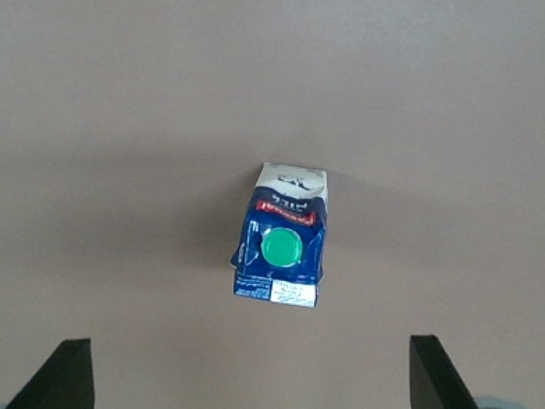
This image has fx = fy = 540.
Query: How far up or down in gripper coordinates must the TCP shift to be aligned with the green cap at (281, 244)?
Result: 5.1 centimeters down
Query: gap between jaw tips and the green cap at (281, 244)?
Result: 28.3 centimeters
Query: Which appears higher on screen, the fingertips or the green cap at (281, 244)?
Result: the green cap at (281, 244)
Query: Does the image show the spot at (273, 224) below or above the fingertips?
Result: above
